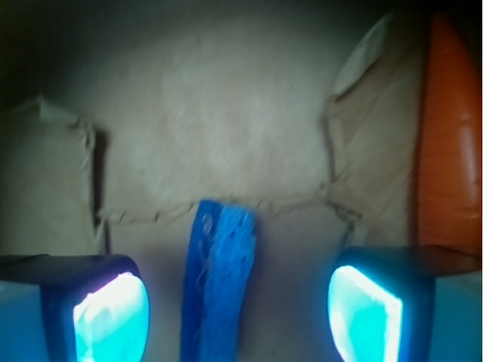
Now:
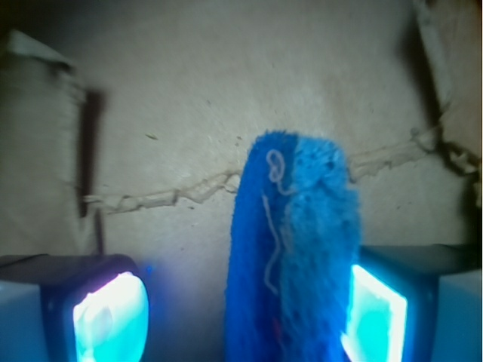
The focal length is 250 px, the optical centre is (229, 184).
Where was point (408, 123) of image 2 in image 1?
[319, 178]
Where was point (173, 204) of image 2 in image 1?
[155, 221]
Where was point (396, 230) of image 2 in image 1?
[297, 250]
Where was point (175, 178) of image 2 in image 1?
[157, 203]
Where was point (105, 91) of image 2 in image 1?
[108, 132]
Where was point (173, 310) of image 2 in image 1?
[154, 286]
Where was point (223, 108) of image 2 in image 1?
[191, 155]
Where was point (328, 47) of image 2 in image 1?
[270, 114]
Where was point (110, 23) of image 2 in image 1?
[109, 75]
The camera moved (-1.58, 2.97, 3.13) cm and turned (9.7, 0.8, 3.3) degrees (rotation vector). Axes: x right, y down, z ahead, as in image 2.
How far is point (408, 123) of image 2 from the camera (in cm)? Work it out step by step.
Same point in image 1: (319, 178)
Lens distortion: too large to triangulate
Depth by eye ≈ 6.7 cm
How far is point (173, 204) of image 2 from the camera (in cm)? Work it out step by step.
Same point in image 1: (155, 221)
Lens distortion: small
Corrected for the turn = (155, 221) rotated by (-9.7, -0.8, -3.3) degrees = (152, 271)
Shift in y = 271 − 204 = 67 px
Pixels from centre = 271 − 184 = 87 px
Depth = (focal length × move down − pixels from centre × move ahead) / shift = (250 × 2.97 − 87 × 3.13) / 67 = (742.5 − 272.31) / 67 = 470.19 / 67 = 7.0 cm
